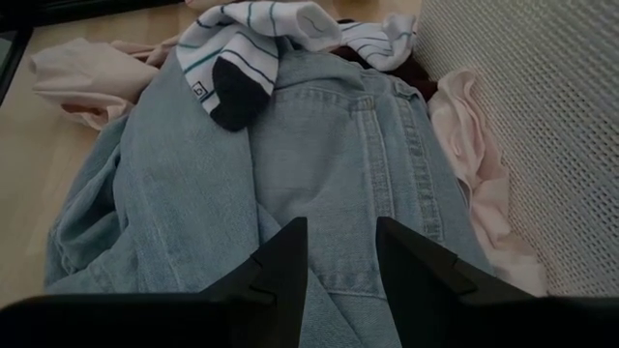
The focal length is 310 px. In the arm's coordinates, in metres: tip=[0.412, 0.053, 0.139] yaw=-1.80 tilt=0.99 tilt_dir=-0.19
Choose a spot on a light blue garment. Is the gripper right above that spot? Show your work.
Light blue garment: at (190, 188)
Where the gripper would land: (338, 291)
Error right in the image ~ -0.094 m
Error up in the image ~ 0.063 m
Image right, in the arm's axes = (cos(yaw), sin(yaw)) = (cos(-1.80), sin(-1.80)) = (-0.227, -0.974)
Image up, in the arm's axes = (-sin(yaw), cos(yaw)) = (0.974, -0.227)
Move = error right * image right + error up * image up = -0.094 * (-0.227, -0.974) + 0.063 * (0.974, -0.227) = (0.083, 0.077) m
Target = tip + move = (0.412, 0.053) + (0.083, 0.077) = (0.495, 0.130) m
Length of the move = sqrt(0.083**2 + 0.077**2) = 0.113 m
Lined up (within 0.02 m)? 0.113 >= 0.02, so no
